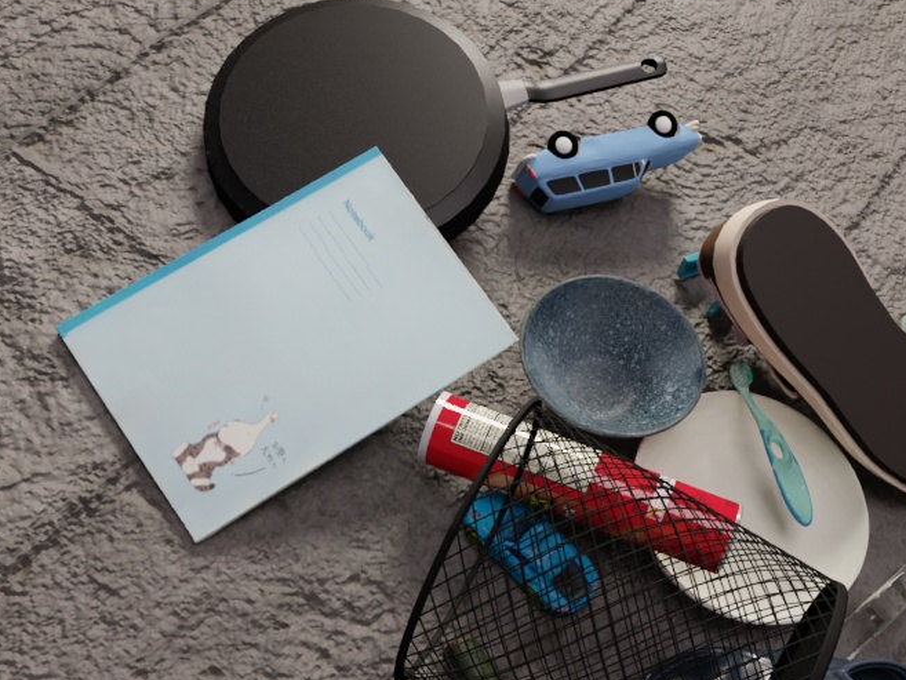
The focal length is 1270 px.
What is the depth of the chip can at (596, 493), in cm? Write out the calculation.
Edge pixels: (424, 427), (730, 542)
Real size parallel to the image plane ≈ 21.9 cm
Size in the image = sqrt((730 - 424)^2 + (542 - 427)^2) = 327 px
Distance = focal length * real size / size in the image = 1270 * 21.9 / 327 = 85.1 cm
